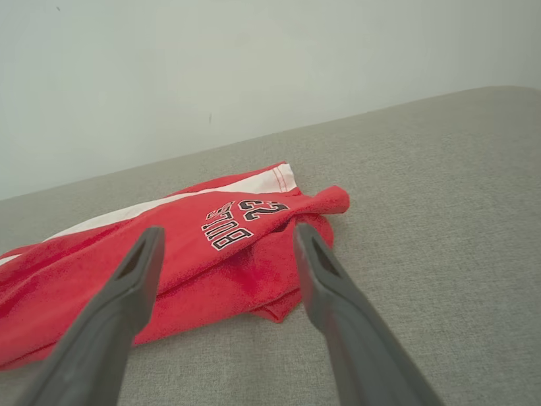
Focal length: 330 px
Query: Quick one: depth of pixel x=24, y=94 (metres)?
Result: Looks like 0.581 m.
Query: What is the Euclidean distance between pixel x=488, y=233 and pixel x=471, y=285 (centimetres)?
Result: Around 5.0 cm.
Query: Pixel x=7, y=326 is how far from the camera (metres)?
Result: That's 0.203 m.
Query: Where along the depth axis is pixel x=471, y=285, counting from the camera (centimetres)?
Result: 20.9 cm from the camera.
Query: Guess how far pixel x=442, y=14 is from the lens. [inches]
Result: Pixel x=442, y=14 sits about 21.3 in away.
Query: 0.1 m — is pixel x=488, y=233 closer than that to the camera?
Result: nope
